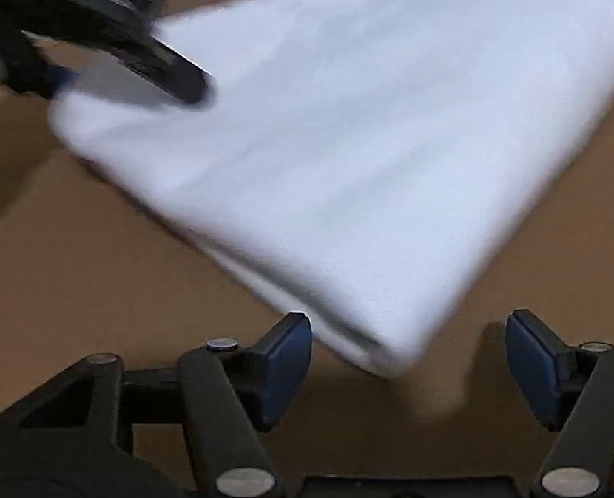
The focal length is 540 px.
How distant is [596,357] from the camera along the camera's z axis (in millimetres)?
91

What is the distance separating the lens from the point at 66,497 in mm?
57

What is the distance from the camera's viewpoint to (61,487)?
5.9 centimetres

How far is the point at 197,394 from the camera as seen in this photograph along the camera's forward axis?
85mm

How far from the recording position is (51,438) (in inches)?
2.70

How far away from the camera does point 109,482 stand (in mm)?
61

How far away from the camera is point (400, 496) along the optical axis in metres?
0.060
